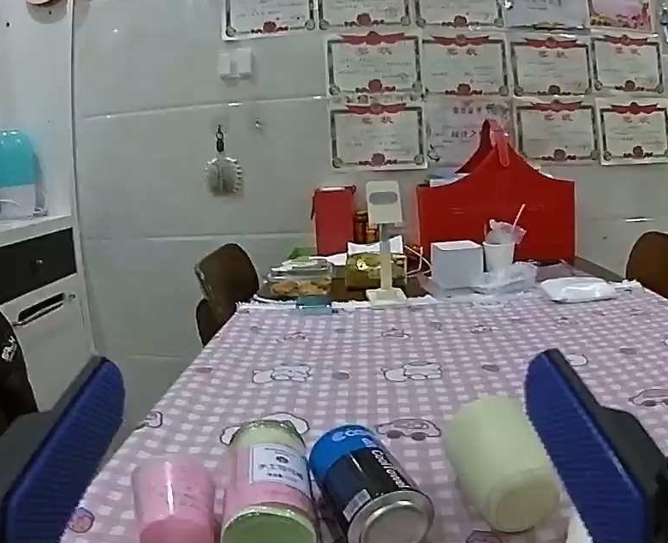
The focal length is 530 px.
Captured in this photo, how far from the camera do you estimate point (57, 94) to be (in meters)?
1.469

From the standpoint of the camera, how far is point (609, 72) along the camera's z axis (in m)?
1.380

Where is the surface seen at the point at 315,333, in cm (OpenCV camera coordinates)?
(-3.0, 10.2, 86.5)

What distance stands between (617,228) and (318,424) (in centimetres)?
131.0

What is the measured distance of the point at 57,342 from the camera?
4.755 feet

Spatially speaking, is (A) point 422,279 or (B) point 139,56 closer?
(A) point 422,279

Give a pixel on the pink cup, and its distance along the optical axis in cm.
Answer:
(175, 511), 33.2 cm

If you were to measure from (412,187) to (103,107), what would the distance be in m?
0.993

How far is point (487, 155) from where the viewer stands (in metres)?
1.266

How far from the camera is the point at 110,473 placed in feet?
1.484

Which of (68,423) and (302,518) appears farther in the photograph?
(302,518)

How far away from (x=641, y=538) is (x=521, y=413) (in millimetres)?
372

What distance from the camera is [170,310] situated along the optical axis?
1.612m

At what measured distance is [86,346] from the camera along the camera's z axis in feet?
5.292

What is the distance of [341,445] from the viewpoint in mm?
405

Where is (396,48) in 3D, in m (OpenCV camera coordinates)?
(0.184, -0.635, 1.413)

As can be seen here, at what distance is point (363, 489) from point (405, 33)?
4.448 feet

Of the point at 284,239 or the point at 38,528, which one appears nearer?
the point at 38,528
